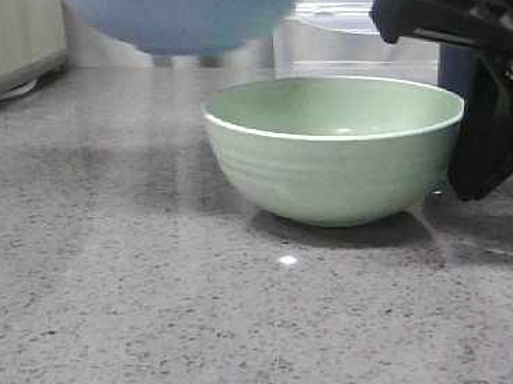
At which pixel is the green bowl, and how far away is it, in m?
(324, 150), 0.291 m
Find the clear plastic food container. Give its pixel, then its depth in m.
(324, 38), 0.750 m
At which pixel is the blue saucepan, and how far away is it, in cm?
(457, 72), 51.7 cm
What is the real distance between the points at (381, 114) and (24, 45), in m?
0.36
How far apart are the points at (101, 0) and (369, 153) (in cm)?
13.3
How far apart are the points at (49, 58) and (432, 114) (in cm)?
43.0
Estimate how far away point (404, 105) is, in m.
0.40
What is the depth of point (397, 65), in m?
0.78
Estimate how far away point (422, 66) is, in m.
0.76
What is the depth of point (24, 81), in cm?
59.7
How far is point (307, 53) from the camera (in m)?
0.75
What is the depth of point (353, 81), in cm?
40.9
